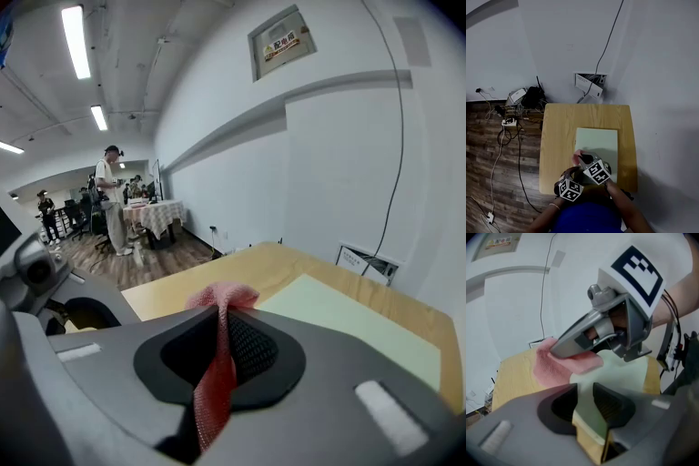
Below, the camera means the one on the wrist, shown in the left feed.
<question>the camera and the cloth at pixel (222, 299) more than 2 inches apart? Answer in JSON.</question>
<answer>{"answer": true}</answer>
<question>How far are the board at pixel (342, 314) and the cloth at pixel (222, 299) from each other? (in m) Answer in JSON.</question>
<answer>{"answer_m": 0.154}</answer>
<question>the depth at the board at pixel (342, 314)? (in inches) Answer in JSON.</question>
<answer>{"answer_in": 5.1}</answer>
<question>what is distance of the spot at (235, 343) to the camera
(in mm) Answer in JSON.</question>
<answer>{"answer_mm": 81}</answer>
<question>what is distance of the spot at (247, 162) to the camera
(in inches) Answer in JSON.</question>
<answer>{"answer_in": 42.8}</answer>
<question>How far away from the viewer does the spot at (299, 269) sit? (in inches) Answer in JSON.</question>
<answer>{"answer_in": 13.0}</answer>
